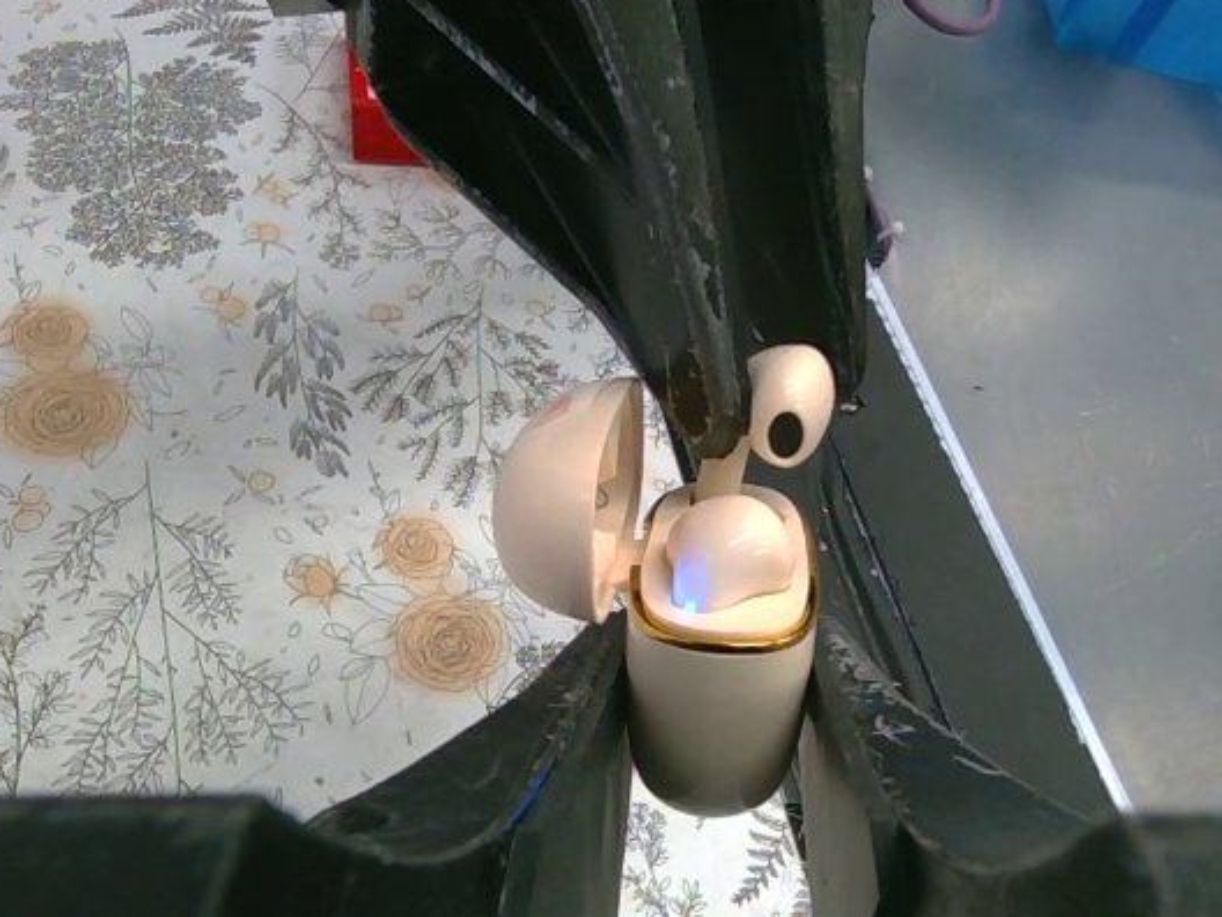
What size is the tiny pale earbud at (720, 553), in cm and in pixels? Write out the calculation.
True span: about 1.4 cm
Edge pixels: (672, 563), (790, 539)
Span in pixels = sqrt((790 - 672)^2 + (563 - 539)^2) = 120 px
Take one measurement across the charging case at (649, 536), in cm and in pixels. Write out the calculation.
True span: about 5.2 cm
Edge pixels: (560, 399), (792, 756)
Span in pixels = sqrt((792 - 560)^2 + (756 - 399)^2) = 426 px
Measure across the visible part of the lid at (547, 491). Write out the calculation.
True span: about 1.7 cm
Edge pixels: (495, 485), (637, 503)
Span in pixels = sqrt((637 - 495)^2 + (503 - 485)^2) = 143 px
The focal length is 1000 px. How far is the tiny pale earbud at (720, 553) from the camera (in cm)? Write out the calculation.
Distance from the camera = focal length * true span / span in pixels = 1000 * 1.4 / 120 = 11.7 cm
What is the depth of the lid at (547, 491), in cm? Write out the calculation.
Distance from the camera = focal length * true span / span in pixels = 1000 * 1.7 / 143 = 11.9 cm
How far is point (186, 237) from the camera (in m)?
0.43
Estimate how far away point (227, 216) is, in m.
0.45
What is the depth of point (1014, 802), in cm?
8.0
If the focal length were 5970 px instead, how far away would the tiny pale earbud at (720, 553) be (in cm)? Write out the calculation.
Distance from the camera = focal length * true span / span in pixels = 5970 * 1.4 / 120 = 69.7 cm
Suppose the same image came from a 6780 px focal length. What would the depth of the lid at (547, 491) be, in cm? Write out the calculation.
Distance from the camera = focal length * true span / span in pixels = 6780 * 1.7 / 143 = 80.6 cm
